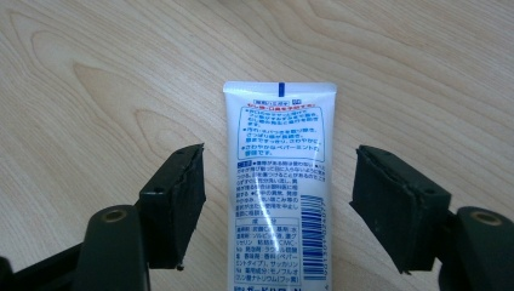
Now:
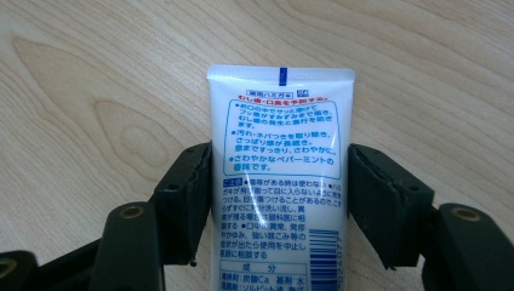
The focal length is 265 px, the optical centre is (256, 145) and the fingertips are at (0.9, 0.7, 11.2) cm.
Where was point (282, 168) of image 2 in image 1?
[280, 153]
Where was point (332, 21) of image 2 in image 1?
[319, 48]
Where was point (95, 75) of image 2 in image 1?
[136, 91]
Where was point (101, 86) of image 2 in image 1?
[140, 99]
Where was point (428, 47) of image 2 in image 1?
[394, 67]
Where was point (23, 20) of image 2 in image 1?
[82, 50]
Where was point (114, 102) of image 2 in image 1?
[150, 111]
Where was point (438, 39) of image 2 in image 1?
[402, 60]
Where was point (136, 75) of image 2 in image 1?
[167, 91]
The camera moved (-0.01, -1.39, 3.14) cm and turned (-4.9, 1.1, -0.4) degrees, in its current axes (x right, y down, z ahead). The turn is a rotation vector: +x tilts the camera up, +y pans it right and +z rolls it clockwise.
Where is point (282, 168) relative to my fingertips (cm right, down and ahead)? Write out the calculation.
In image 1: (280, 153)
Lens distortion: small
Corrected for the turn = (280, 153) rotated by (4.9, -1.1, 0.4) degrees = (275, 130)
Shift in y = 130 - 168 = -38 px
Pixels from centre = 130 - 145 = -15 px
Depth = (focal length · move down - pixels from centre · move ahead) / shift = (265 · (-1.39) - (-15) · 3.14) / (-38) = (-368.35 - (-47.1)) / (-38) = -321.25 / (-38) = 8.5 cm
Right of the camera = (x - centre x) · depth / focal length = (282 - 256) · 8.5 / 265 = 0.8 cm
Down from the camera = (y - centre y) · depth / focal length = (168 - 145) · 8.5 / 265 = 0.7 cm
From the fingertips = (right, down, depth) - fingertips = (0.8, 0.7, 8.5) - (0.9, 0.7, 11.2) = (-0.1, 0.0, -2.7) cm
Would the fingertips close on that exact spot? maybe
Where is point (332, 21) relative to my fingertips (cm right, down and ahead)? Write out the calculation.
In image 1: (319, 48)
Lens distortion: small
Corrected for the turn = (319, 48) rotated by (4.9, -1.1, 0.4) degrees = (317, 22)
Shift in x = 317 - 332 = -15 px
Pixels from centre = 317 - 256 = 61 px
Depth = (focal length · move right - pixels from centre · move ahead) / shift = (265 · (-0.01) - 61 · 3.14) / (-15) = (-2.65 - 191.54) / (-15) = -194.19 / (-15) = 12.9 cm
Right of the camera = (x - centre x) · depth / focal length = (332 - 256) · 12.9 / 265 = 3.7 cm
Down from the camera = (y - centre y) · depth / focal length = (21 - 145) · 12.9 / 265 = -6.0 cm
From the fingertips = (right, down, depth) - fingertips = (3.7, -6.0, 12.9) - (0.9, 0.7, 11.2) = (2.8, -6.7, 1.7) cm
Would the fingertips close on that exact spot? no
